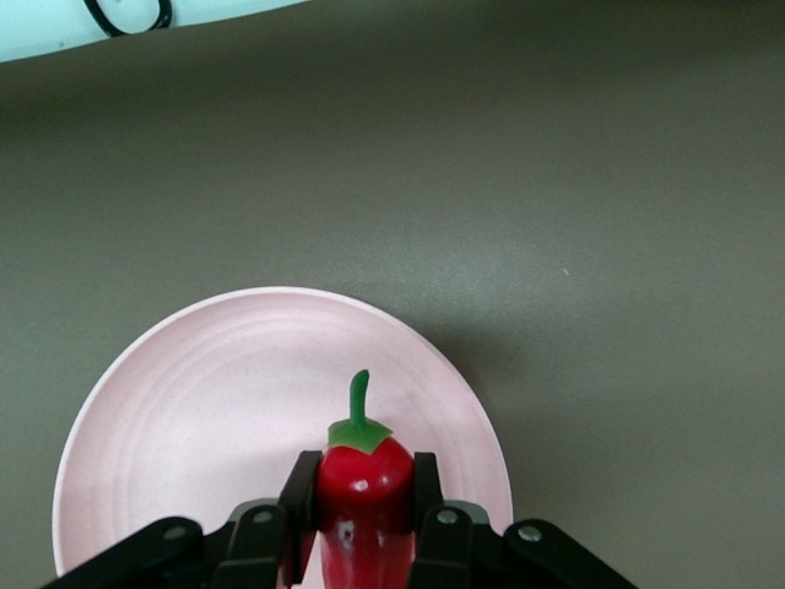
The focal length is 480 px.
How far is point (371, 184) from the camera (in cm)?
23.0
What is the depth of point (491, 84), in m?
0.229
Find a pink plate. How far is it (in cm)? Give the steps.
Position in the image: (194, 426)
Endpoints: (67, 440), (476, 399)
Apparent span = √((476 − 67)² + (440 − 399)²) = 411 px
Actual span ≈ 17.6 cm
Depth = focal length × actual span / apparent span = 480 × 17.6 / 411 = 20.6 cm
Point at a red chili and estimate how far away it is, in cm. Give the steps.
Position in the image: (366, 469)
Endpoints: (317, 479), (412, 479)
Apparent span = 412 − 317 = 95 px
Actual span ≈ 2.8 cm
Depth = focal length × actual span / apparent span = 480 × 2.8 / 95 = 14.1 cm
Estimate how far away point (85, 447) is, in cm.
20.7
